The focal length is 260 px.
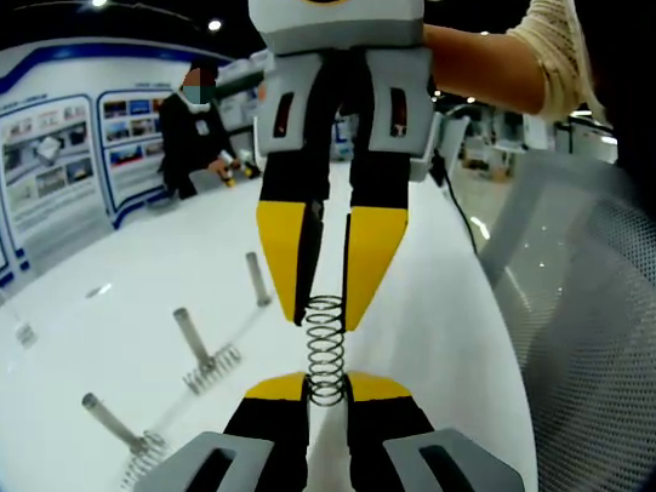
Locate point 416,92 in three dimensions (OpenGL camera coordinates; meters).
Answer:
(0.038, 0.065, -0.090)

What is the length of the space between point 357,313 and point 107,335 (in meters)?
0.32

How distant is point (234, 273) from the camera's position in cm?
33.8

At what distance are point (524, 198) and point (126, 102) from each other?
107.87 inches

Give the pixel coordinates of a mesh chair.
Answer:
(608,320)

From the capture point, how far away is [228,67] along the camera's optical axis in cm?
214.7

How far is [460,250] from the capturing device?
0.33 meters

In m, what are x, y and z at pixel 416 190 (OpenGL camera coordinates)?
(0.250, 0.156, -0.685)

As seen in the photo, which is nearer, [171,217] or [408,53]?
[408,53]

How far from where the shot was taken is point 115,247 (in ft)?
1.84

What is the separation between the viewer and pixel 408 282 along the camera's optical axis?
271 millimetres

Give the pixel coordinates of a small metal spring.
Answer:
(325, 348)

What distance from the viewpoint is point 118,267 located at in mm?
414

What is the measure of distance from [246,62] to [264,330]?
9.251ft

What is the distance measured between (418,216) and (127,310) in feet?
1.71

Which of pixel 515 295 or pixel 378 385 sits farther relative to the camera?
pixel 515 295

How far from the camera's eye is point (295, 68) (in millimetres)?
103

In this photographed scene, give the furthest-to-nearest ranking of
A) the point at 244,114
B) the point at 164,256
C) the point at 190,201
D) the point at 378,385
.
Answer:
the point at 244,114, the point at 190,201, the point at 164,256, the point at 378,385

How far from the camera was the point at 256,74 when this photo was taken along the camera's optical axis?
2157 millimetres
